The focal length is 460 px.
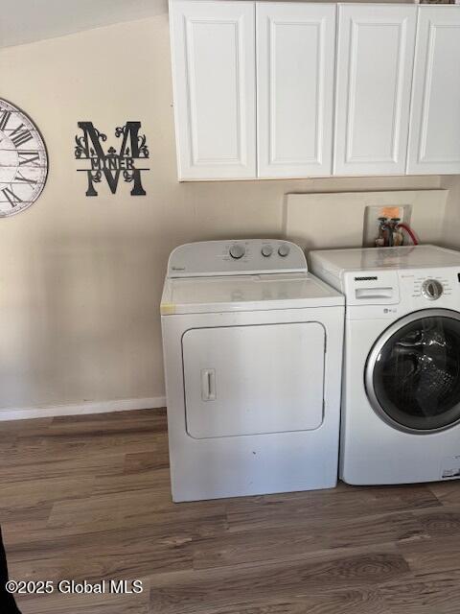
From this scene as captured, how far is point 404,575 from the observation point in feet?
5.16

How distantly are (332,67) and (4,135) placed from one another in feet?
5.24

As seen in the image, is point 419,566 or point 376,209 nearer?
point 419,566

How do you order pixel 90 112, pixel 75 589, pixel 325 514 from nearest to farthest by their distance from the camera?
pixel 75 589 → pixel 325 514 → pixel 90 112

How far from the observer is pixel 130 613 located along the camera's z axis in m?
1.45

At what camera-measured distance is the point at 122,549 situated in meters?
1.70

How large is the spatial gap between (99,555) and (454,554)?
1.29 m

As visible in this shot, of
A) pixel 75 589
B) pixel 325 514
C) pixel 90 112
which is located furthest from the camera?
pixel 90 112

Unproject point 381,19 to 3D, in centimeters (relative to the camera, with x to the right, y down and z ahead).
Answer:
(68, -128, 204)

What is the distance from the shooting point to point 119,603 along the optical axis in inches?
58.6

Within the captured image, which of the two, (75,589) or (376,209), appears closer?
(75,589)

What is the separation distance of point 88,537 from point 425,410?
1470mm

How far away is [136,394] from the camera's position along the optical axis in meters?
2.69

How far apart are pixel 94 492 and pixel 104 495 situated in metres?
0.05

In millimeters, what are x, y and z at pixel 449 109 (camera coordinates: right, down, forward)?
(1058, -947, 2197)

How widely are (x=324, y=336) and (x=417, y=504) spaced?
32.5 inches

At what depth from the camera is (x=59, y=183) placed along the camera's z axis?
2350 millimetres

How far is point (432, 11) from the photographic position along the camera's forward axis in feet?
6.78

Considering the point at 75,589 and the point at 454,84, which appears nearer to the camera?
the point at 75,589

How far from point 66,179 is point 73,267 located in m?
0.45

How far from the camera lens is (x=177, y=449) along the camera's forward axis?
6.18 feet

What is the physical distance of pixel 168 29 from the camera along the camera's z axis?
7.36 feet

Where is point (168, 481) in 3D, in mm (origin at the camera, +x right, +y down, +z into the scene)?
(-282, 795, 2088)
